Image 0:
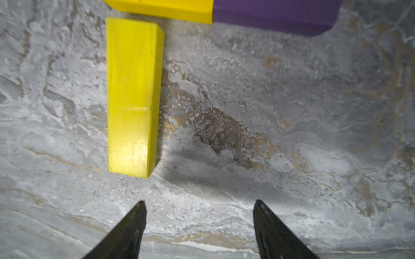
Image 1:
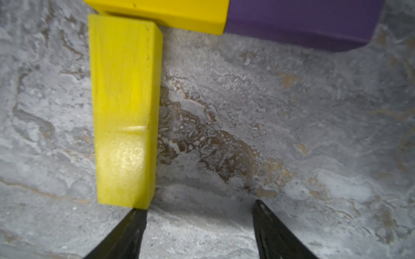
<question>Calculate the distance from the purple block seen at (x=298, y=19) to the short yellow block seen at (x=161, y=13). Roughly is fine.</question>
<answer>2 inches</answer>
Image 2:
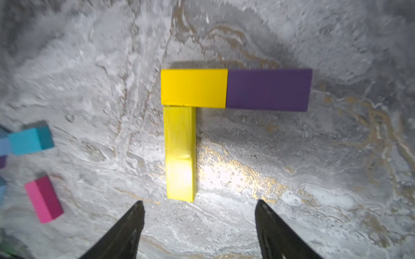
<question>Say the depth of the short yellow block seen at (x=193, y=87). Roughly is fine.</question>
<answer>5 inches</answer>
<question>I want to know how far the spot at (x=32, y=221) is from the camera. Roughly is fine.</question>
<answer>10 inches</answer>
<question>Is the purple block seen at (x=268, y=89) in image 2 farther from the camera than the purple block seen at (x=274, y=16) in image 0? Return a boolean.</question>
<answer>true</answer>
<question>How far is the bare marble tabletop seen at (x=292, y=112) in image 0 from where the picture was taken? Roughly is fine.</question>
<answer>4 inches</answer>
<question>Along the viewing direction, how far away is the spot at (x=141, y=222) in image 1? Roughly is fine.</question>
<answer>3 inches</answer>
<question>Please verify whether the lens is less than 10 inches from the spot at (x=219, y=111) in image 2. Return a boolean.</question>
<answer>true</answer>
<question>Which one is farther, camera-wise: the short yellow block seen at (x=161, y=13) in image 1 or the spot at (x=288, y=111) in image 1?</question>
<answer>the spot at (x=288, y=111) in image 1</answer>
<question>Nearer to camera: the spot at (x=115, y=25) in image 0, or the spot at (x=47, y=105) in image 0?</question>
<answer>the spot at (x=115, y=25) in image 0</answer>
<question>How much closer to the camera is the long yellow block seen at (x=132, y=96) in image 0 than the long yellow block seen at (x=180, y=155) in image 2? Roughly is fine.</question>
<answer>2 inches</answer>
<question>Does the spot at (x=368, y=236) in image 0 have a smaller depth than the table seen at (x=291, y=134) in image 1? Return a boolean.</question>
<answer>false</answer>
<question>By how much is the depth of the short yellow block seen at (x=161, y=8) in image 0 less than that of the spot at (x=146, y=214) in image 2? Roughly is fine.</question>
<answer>4 inches</answer>
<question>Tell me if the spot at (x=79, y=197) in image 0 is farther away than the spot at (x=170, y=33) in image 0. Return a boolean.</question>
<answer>true</answer>
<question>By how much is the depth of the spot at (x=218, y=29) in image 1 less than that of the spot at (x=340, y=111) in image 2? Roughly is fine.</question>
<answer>2 inches</answer>
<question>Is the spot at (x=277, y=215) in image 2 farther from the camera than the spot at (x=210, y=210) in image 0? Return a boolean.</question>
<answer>false</answer>
